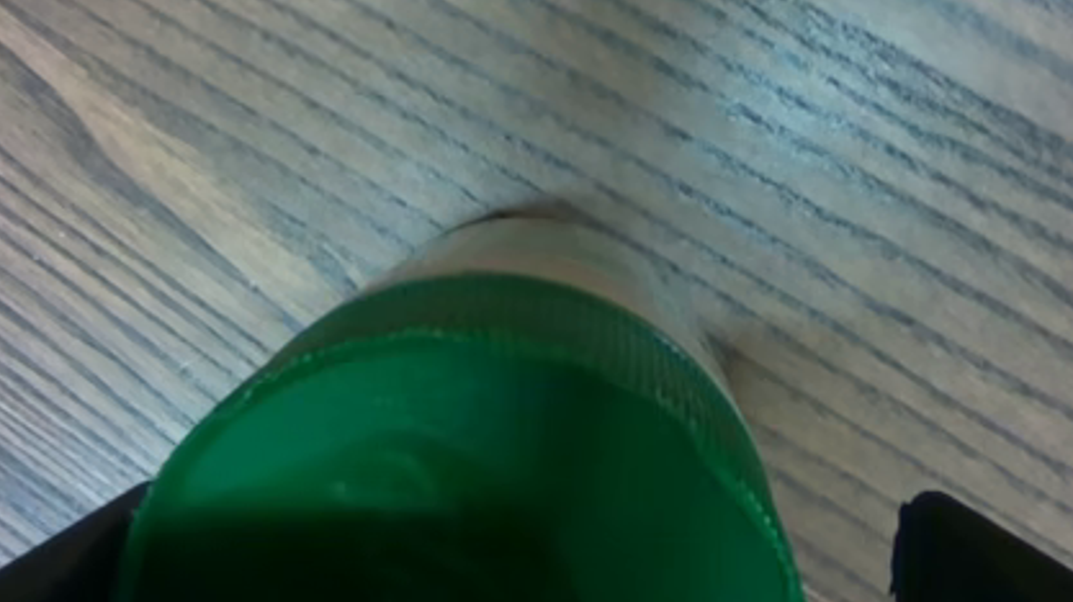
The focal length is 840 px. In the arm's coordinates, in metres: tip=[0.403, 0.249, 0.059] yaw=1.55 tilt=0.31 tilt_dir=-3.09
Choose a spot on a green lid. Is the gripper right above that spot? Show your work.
Green lid: pixel (459, 510)
Going straight down, the gripper lands at: (562, 531)
Offset right in the image ≈ -0.008 m
Offset up in the image ≈ 0.014 m
Image right, in the arm's axes = (cos(yaw), sin(yaw)) = (cos(1.55), sin(1.55)) = (0.021, 1.000)
Image up, in the arm's axes = (-sin(yaw), cos(yaw)) = (-1.000, 0.021)
Move = offset right · image right + offset up · image up = -0.008 · (0.021, 1.000) + 0.014 · (-1.000, 0.021) = (-0.014, -0.008) m
New position = tip + move = (0.403, 0.249) + (-0.014, -0.008) = (0.389, 0.241) m
Length of the move = √((-0.014)² + (-0.008)²) = 0.016 m
Lined up (within 0.02 m)? 0.016 < 0.02, so yes
